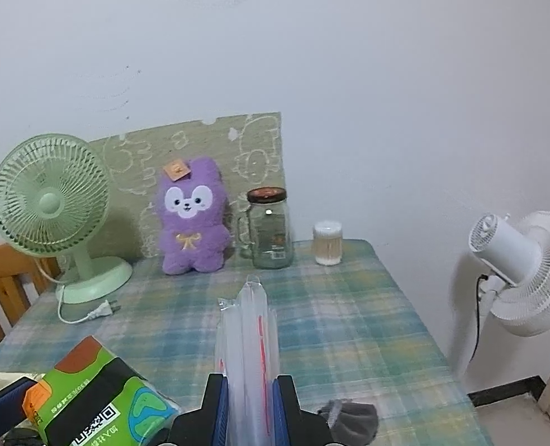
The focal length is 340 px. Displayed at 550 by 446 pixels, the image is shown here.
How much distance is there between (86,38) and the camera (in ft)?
1.86

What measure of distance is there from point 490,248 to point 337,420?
1.666 feet

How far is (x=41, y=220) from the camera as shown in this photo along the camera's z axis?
467mm

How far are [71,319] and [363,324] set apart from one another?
48.6 centimetres

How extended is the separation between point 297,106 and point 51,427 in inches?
25.88

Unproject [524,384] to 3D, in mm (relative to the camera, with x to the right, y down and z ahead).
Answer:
(1026, 567, 999)

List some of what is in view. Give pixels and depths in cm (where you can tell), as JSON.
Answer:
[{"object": "plaid table", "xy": [336, 317], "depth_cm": 47.4}, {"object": "cotton swab tub", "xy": [328, 242], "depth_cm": 62.1}, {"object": "purple plush toy", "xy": [190, 216], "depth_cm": 61.6}, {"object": "glass jar", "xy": [271, 230]}, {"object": "small grey cloth", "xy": [349, 417], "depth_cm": 26.6}, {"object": "green desk fan", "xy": [50, 206], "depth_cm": 46.4}]

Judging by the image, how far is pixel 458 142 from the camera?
697 millimetres

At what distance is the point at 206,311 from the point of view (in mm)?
513

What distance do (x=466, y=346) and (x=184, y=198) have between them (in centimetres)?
72.5

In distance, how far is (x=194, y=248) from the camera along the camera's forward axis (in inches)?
24.32

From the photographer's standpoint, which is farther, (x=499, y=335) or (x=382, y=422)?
(x=499, y=335)

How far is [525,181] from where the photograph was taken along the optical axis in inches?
28.76

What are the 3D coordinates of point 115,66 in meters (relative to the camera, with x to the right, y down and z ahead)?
(-0.307, -0.338, 0.599)

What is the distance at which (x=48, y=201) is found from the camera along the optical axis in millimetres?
460

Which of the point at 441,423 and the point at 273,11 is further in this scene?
the point at 273,11

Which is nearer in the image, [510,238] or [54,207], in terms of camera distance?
[54,207]

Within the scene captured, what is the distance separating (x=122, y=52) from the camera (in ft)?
1.94
